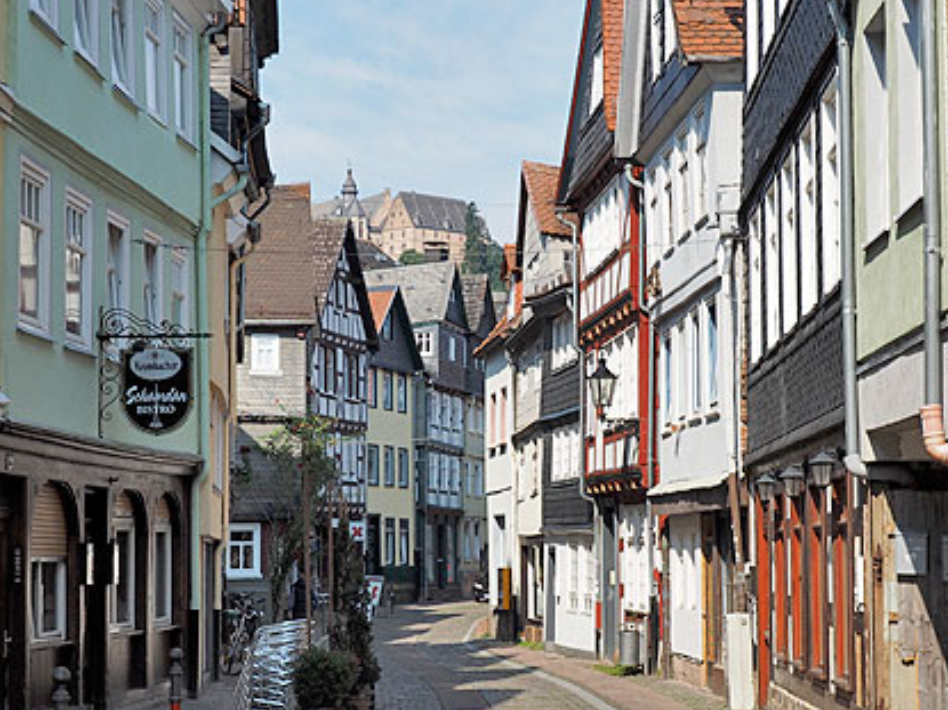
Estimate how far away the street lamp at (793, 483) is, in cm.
1948.4
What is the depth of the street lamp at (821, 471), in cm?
1728.1
